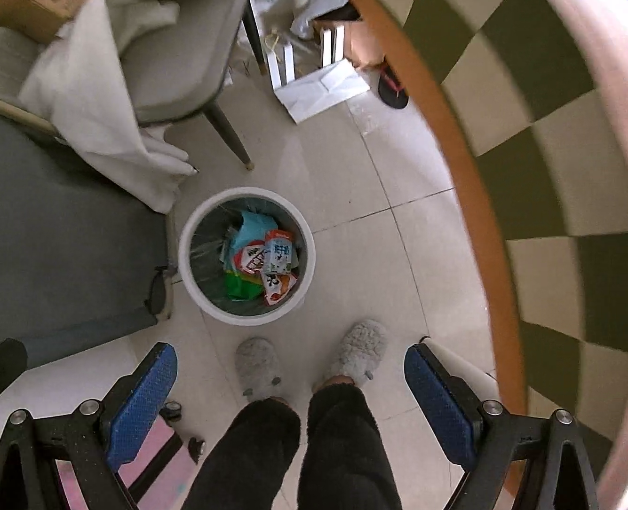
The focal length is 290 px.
Which of the white round trash bin @ (194,270) and point (354,363) is the camera farther from?
Answer: point (354,363)
What's the camera depth reading for point (304,134) (inches)? Digits only.
Answer: 30.1
depth of point (481,72)
(in inches) Digits only.
Answer: 5.9
Find the real distance, not the image one, between the white round trash bin @ (194,270) and point (387,75). (in inches) Digits only.
Answer: 30.2
Looking at this photo, what's the depth of point (249,330) (inches)? Digits only.
Answer: 29.1
From this vantage point, how far off is point (93,110) (inches)? Digits only.
Answer: 11.6
How far off is point (418,247) from whoever took this picture (inches)? Digits only.
Answer: 30.0
Given 60 inches, is point (387,75) nearer the camera than that? Yes or no?
Answer: yes
